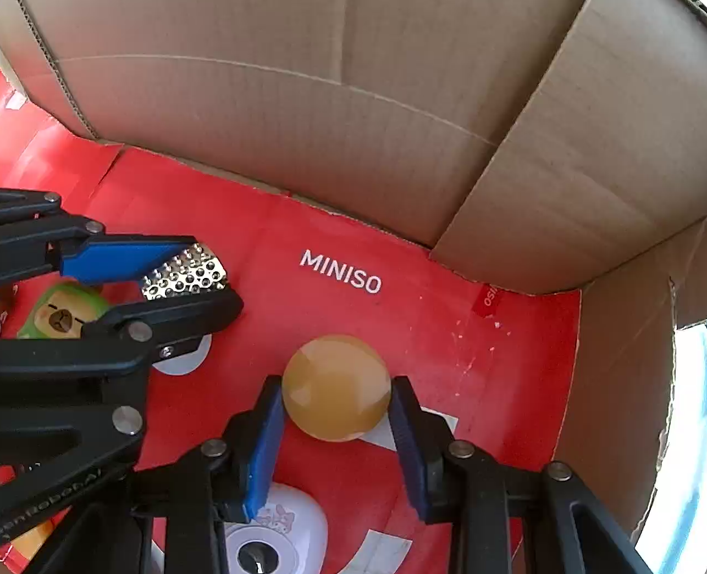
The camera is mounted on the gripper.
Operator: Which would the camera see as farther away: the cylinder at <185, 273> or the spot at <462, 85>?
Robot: the cylinder at <185, 273>
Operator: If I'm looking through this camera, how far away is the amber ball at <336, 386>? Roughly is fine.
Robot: 10 centimeters
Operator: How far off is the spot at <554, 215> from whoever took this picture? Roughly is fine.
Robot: 9 centimeters
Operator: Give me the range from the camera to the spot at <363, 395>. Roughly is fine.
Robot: 10 centimeters
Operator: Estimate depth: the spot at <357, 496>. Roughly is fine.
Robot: 11 centimeters
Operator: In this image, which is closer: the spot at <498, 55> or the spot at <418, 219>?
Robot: the spot at <498, 55>
